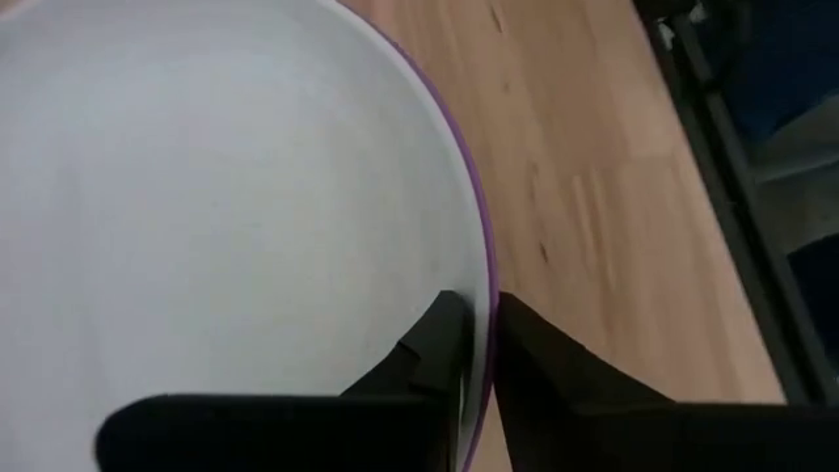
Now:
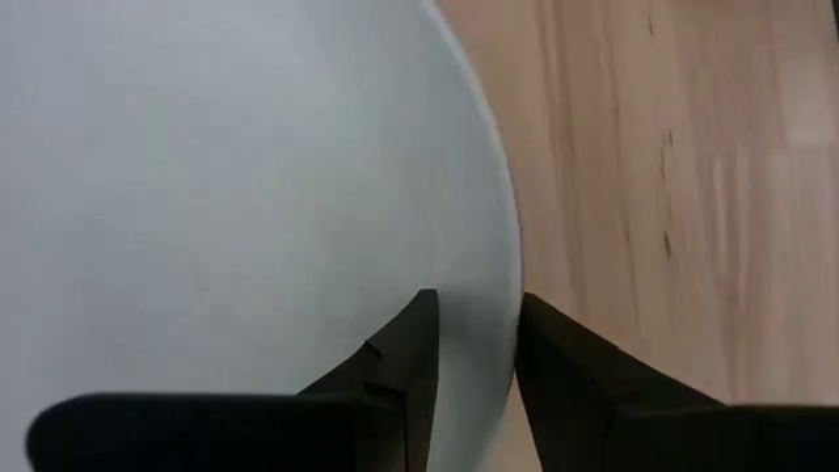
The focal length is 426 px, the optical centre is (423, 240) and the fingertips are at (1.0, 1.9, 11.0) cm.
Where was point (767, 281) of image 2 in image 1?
[632, 269]
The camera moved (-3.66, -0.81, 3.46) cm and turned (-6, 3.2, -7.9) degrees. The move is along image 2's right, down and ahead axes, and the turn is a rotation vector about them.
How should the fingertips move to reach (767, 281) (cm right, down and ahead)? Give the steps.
In image 1: (632, 269)
Lens distortion: small
Corrected for the turn = (632, 269) rotated by (6, -3.2, 7.9) degrees = (600, 250)
Disparity in x = 600 - 767 = -167 px
Pixels from centre = 600 - 423 = 177 px
Depth = (focal length · move right - pixels from centre · move ahead) / disparity = (426 · (-3.66) - 177 · 3.46) / (-167) = (-1559.16 - 612.42) / (-167) = -2171.58 / (-167) = 13.0 cm
Right of the camera ≈ 10.7 cm
Down from the camera ≈ 1.3 cm
From the fingertips = (right, down, depth) - fingertips = (10.7, 1.3, 13.0) - (1.0, 1.9, 11.0) = (9.7, -0.6, 2.0) cm
Between the fingers? no
